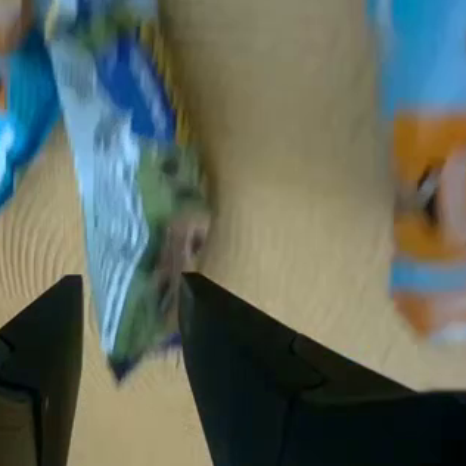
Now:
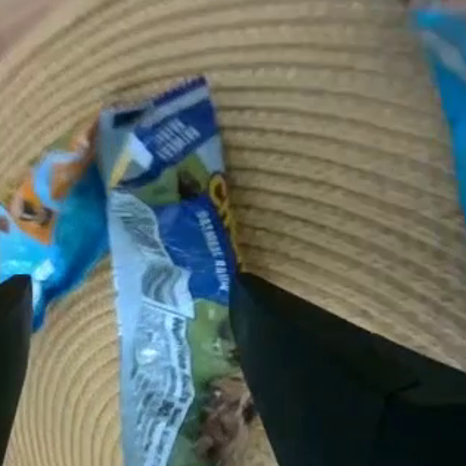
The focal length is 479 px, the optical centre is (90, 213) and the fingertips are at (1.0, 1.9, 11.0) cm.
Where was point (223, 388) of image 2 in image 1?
[172, 226]
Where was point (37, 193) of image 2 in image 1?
out of view
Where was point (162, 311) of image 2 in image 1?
[113, 163]
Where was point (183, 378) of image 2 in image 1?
[138, 223]
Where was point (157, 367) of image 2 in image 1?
[115, 217]
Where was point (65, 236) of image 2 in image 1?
[20, 105]
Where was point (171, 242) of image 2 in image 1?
[112, 90]
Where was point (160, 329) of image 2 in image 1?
[113, 181]
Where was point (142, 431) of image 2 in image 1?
[105, 270]
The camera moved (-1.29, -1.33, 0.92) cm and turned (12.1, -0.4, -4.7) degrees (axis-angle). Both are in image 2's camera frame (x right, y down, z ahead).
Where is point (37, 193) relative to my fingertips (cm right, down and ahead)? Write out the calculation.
Match in image 1: out of view, so can't triangulate
Estimated depth ≈ 15.0 cm
Right of the camera = (x - centre x) * depth / focal length = (37 - 90) * 15.0 / 479 = -1.7 cm
Down from the camera = (y - centre y) * depth / focal length = (193 - 213) * 15.0 / 479 = -0.6 cm
Offset = (right, down, depth) - fingertips = (-1.7, -0.6, 15.0) - (1.0, 1.9, 11.0) = (-2.7, -2.5, 4.0) cm
Would the fingertips close on that exact spot? no
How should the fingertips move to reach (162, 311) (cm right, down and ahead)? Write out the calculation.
Match in image 1: (113, 163)
Lens distortion: small
Corrected for the turn = (113, 163) rotated by (-12.1, 0.4, 4.7) degrees = (116, 267)
Parallax in x = 116 - 162 = -46 px
Pixels from centre = 116 - 90 = 26 px
Depth = (focal length * move right - pixels from centre * move ahead) / parallax = (479 * (-1.29) - 26 * 0.92) / (-46) = (-617.91 - 23.92) / (-46) = -641.83 / (-46) = 14.0 cm
Right of the camera = (x - centre x) * depth / focal length = (162 - 90) * 14.0 / 479 = 2.1 cm
Down from the camera = (y - centre y) * depth / focal length = (311 - 213) * 14.0 / 479 = 2.9 cm
Offset = (right, down, depth) - fingertips = (2.1, 2.9, 14.0) - (1.0, 1.9, 11.0) = (1.1, 1.0, 3.0) cm
Would the fingertips close on that exact spot? no
